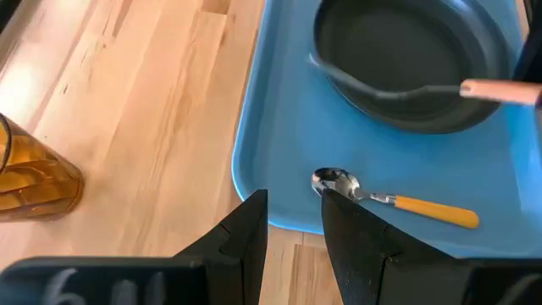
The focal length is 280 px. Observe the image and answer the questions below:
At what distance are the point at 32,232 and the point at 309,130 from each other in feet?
1.039

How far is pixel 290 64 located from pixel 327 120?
0.092 m

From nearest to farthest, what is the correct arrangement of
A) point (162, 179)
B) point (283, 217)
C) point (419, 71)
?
point (283, 217) < point (162, 179) < point (419, 71)

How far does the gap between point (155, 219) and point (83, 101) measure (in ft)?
0.574

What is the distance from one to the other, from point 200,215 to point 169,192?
43 millimetres

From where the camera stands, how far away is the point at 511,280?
3.6 centimetres

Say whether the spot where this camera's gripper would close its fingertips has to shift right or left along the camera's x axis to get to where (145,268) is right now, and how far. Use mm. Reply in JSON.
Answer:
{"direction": "left", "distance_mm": 27}

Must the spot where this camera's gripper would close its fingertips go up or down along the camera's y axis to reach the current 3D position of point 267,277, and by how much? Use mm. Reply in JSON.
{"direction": "down", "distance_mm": 106}

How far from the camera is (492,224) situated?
311 millimetres

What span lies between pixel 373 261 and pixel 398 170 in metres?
0.291

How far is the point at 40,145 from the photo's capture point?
23.6cm

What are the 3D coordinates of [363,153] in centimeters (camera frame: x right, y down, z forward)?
(10.9, -0.1, 33.0)

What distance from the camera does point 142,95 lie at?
338mm

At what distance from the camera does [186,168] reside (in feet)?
1.022

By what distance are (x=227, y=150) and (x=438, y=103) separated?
27.7 cm

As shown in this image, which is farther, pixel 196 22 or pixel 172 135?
pixel 196 22

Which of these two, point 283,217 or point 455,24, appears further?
point 455,24

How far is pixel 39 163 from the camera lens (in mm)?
225

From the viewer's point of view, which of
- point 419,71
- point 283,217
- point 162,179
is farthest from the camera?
point 419,71

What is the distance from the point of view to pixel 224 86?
35.0 cm

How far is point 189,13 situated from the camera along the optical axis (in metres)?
0.385

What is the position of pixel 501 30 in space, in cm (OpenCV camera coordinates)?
(32.5, -17.6, 38.5)

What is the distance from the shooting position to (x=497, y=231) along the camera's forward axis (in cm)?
30.8

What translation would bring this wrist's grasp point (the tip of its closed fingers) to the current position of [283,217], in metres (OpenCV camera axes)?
(0.000, 0.045, 0.173)

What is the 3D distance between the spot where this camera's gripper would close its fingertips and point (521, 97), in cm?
14.7

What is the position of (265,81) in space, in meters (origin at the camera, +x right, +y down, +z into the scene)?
(-0.009, -0.093, 0.347)

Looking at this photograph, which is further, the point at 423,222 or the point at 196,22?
the point at 196,22
